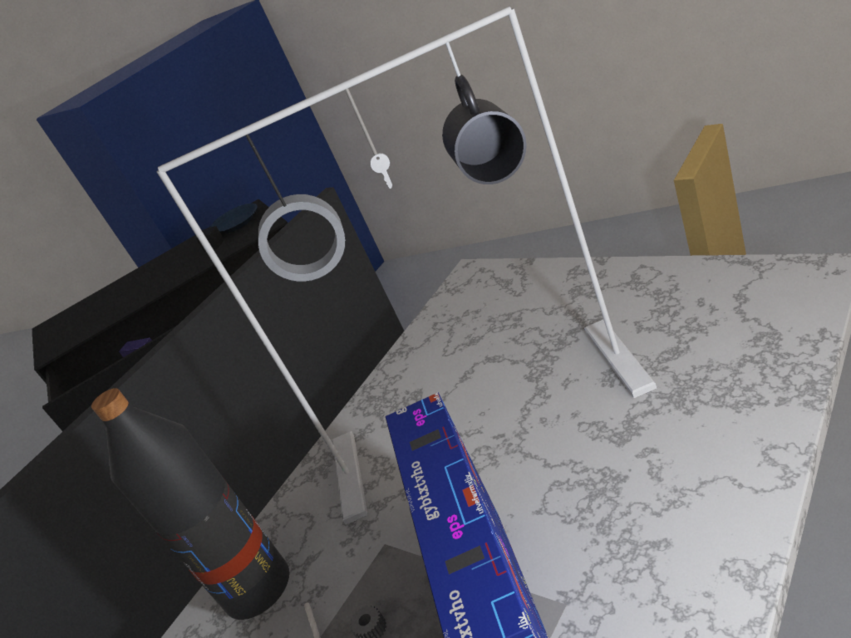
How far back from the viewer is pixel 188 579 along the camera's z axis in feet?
3.957

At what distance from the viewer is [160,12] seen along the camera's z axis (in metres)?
3.002

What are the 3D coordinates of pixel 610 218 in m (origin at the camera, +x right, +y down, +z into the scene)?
(0.735, -0.398, 3.033)

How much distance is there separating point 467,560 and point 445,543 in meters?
0.028

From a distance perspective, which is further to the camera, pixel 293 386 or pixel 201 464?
pixel 293 386

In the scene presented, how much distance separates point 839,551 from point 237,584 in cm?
133.5

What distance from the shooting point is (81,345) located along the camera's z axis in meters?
2.203

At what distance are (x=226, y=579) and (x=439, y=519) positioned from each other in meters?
0.340

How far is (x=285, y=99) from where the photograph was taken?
296.9 cm

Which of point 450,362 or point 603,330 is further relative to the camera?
point 450,362

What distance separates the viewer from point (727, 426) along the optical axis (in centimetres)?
83.9

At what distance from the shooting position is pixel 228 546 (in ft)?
2.707

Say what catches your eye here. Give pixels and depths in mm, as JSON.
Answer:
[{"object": "key", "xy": [381, 166], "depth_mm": 804}]

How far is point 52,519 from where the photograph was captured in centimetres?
103.1

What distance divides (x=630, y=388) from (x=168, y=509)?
544 millimetres

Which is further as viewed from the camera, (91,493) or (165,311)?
(165,311)

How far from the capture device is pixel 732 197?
2.120 metres

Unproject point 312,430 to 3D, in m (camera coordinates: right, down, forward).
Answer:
(-0.210, 0.206, 1.409)
